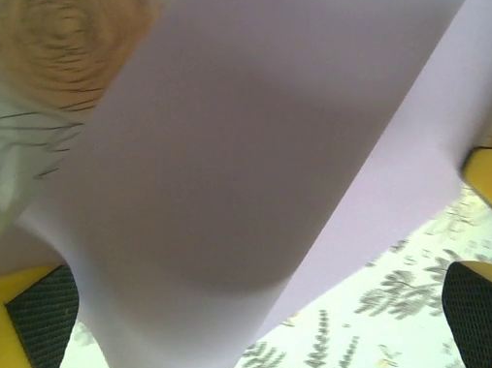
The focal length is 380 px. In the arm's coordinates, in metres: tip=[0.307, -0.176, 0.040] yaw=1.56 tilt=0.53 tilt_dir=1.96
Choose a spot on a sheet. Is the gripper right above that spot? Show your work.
Sheet: at (257, 105)
Going straight down, the gripper lands at: (221, 240)
Gap right in the picture ≈ 0.014 m
Gap up in the picture ≈ 0.040 m
Picture right, in the arm's axes = (cos(yaw), sin(yaw)) = (cos(1.56), sin(1.56)) = (0.011, 1.000)
Picture up, in the arm's axes = (-sin(yaw), cos(yaw)) = (-1.000, 0.011)
Move = gap right × picture right + gap up × picture up = 0.014 × (0.011, 1.000) + 0.040 × (-1.000, 0.011) = (-0.040, 0.014) m
New position = tip + move = (0.307, -0.176) + (-0.040, 0.014) = (0.267, -0.162) m
Length of the move = √((-0.040)² + 0.014²) = 0.042 m
Lined up (within 0.02 m)? 0.042 ≥ 0.02, so no
